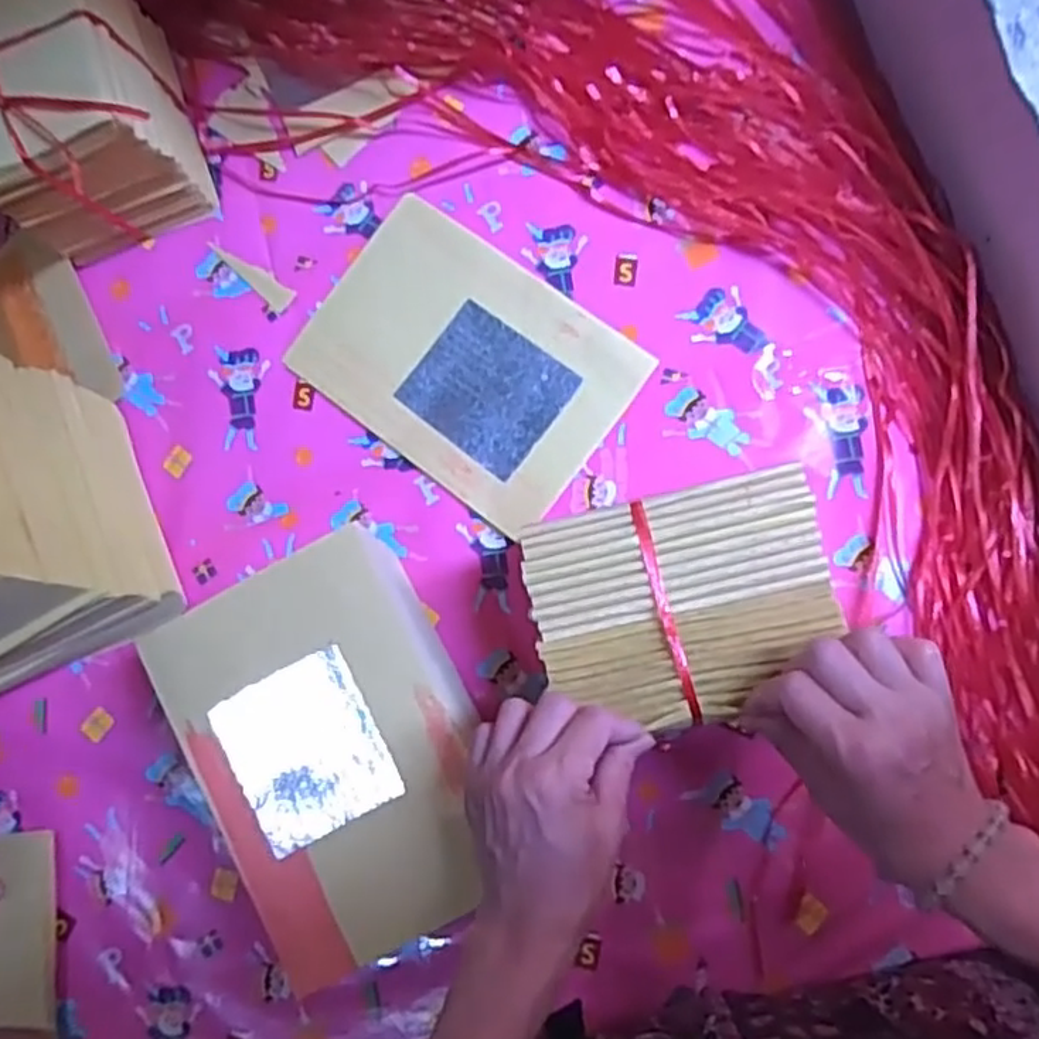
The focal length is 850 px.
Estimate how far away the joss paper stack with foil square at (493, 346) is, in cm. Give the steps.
Endpoints: (346, 271), (591, 456)
Real span ≈ 22.1 cm
Span in the image = sqrt((591 - 346)^2 + (456 - 271)^2) = 307 px
Distance from the camera = focal length * real span / span in the image = 850 * 22.1 / 307 = 61.2 cm
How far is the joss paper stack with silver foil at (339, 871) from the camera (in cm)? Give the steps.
Endpoints: (260, 572), (431, 934)
Real span ≈ 23.6 cm
Span in the image = sqrt((431 - 260)^2 + (934 - 572)^2) = 400 px
Distance from the camera = focal length * real span / span in the image = 850 * 23.6 / 400 = 50.1 cm
